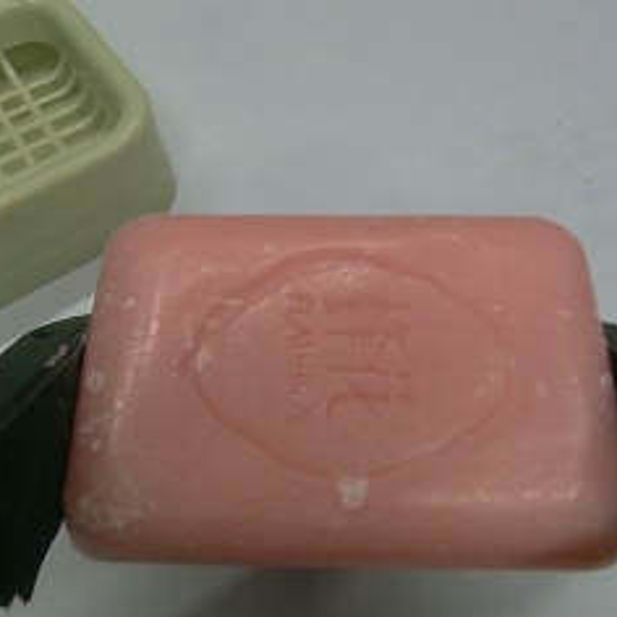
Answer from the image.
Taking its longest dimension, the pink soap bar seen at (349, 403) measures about 6.9cm.
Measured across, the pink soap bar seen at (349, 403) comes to 4.5cm.
